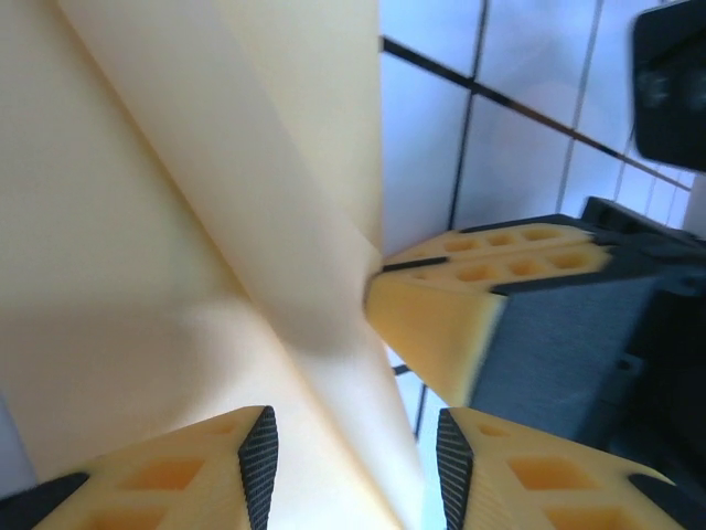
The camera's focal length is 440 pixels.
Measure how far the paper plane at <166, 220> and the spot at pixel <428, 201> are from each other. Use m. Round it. 0.09 m
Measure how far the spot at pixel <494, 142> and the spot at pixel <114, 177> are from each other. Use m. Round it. 0.14 m
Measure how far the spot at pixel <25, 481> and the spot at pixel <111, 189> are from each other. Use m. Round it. 0.06 m
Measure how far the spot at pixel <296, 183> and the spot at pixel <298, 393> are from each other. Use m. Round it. 0.06 m
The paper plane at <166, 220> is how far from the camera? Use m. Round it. 0.09 m
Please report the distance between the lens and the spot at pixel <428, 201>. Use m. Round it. 0.15 m
